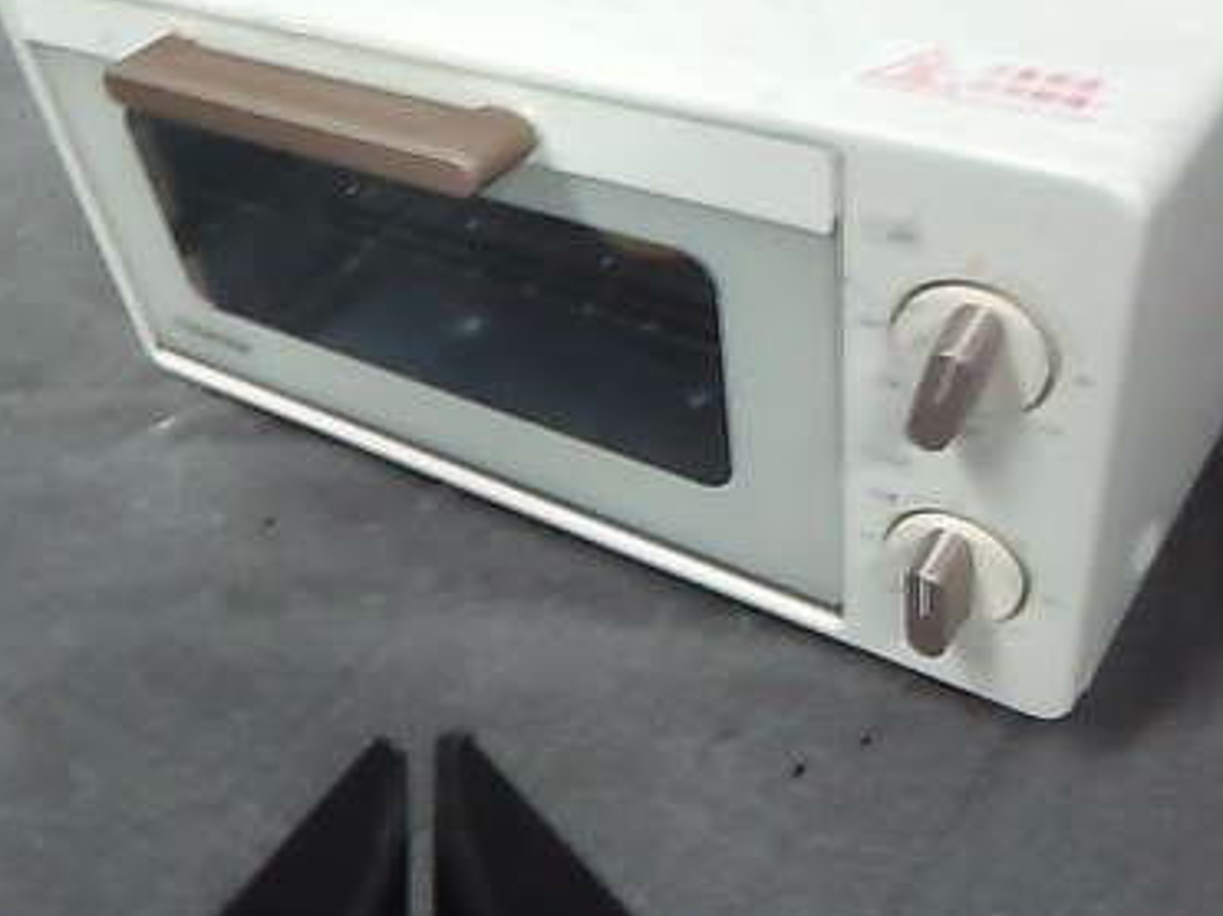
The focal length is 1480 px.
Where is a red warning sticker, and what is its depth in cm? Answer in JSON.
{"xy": [924, 70], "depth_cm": 32.9}
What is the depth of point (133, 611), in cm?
53.7
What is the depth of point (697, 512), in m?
0.448
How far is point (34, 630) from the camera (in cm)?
54.0
